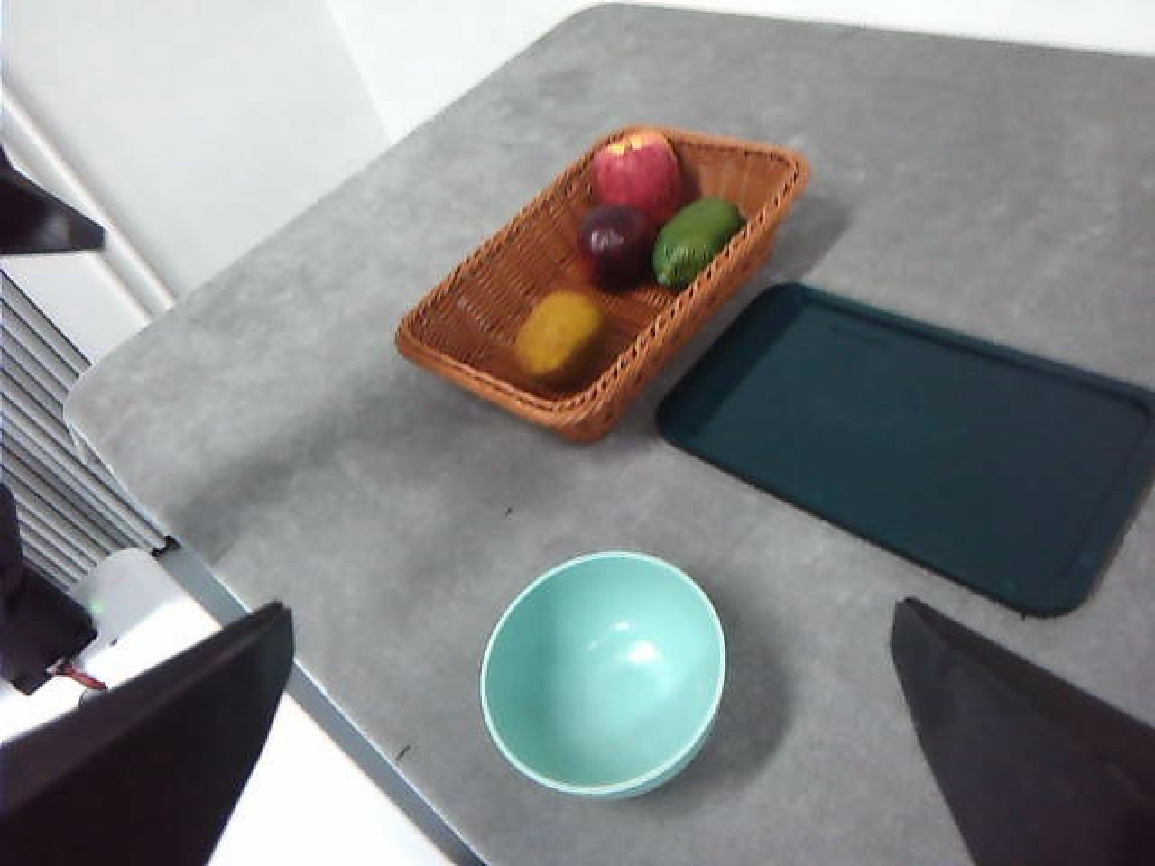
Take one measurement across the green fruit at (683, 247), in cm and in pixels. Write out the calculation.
Real size: about 7.3 cm
Opposite edges: (656, 275), (729, 203)
Apparent size = sqrt((729 - 656)^2 + (275 - 203)^2) = 103 px
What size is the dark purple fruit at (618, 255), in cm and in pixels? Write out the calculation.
Real size: about 6.0 cm
Opposite edges: (618, 206), (618, 289)
Apparent size = 289 - 206 = 83 px
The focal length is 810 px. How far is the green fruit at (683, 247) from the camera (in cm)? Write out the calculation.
Distance = focal length * real size / apparent size = 810 * 7.3 / 103 = 57.4 cm
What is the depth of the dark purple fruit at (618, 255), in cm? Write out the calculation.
Distance = focal length * real size / apparent size = 810 * 6.0 / 83 = 58.6 cm
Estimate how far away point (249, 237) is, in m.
1.48
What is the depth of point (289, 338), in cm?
71.9
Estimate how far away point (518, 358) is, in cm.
56.3
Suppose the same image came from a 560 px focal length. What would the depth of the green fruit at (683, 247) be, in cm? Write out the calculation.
Distance = focal length * real size / apparent size = 560 * 7.3 / 103 = 39.7 cm
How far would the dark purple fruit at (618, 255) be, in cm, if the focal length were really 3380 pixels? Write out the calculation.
Distance = focal length * real size / apparent size = 3380 * 6.0 / 83 = 244.3 cm
